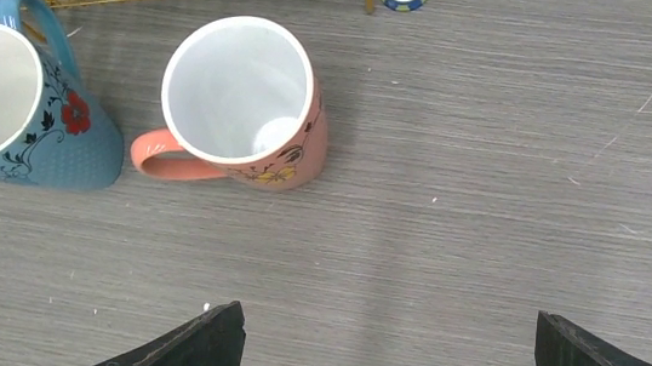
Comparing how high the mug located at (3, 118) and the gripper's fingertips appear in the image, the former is higher.
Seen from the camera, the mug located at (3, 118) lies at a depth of 31.9 cm.
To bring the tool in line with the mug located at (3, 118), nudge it left.
